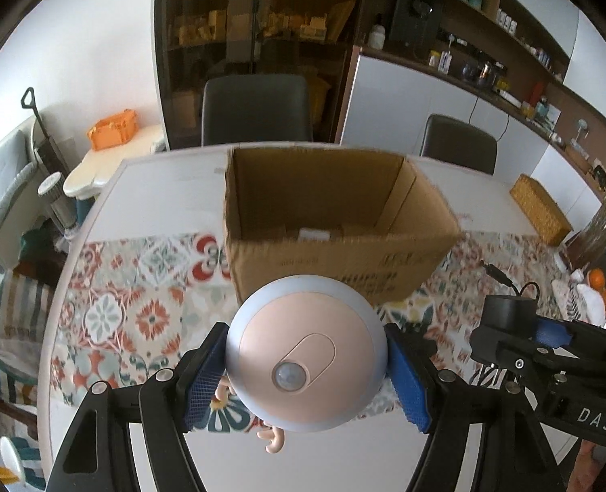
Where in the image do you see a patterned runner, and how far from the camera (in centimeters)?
(126,303), 28.4 centimeters

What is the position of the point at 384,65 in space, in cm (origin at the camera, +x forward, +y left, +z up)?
(77.6, -32.6, 74.3)

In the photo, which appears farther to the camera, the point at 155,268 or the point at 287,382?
the point at 155,268

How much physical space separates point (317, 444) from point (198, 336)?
192 mm

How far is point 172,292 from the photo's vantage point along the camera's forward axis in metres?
0.31

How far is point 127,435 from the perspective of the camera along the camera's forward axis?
5.0 cm

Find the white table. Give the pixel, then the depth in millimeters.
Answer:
(159,198), 425 millimeters

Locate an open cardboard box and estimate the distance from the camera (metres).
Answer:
(332, 226), 0.390 metres

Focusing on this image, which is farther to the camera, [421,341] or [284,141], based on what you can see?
[284,141]

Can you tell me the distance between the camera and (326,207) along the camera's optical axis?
358mm

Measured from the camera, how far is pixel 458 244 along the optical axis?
0.43 meters

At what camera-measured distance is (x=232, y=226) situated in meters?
0.22

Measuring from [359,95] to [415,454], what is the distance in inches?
44.44

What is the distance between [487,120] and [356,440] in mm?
1476

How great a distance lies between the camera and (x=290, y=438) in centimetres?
21.0

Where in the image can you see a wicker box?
(540, 208)

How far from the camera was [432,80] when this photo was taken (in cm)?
80.8

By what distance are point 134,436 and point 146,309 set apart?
0.17m

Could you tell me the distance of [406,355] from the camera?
83 millimetres

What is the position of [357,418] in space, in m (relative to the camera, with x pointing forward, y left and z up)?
(0.229, -0.062, -0.197)

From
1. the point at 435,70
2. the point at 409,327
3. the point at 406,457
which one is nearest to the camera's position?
the point at 406,457
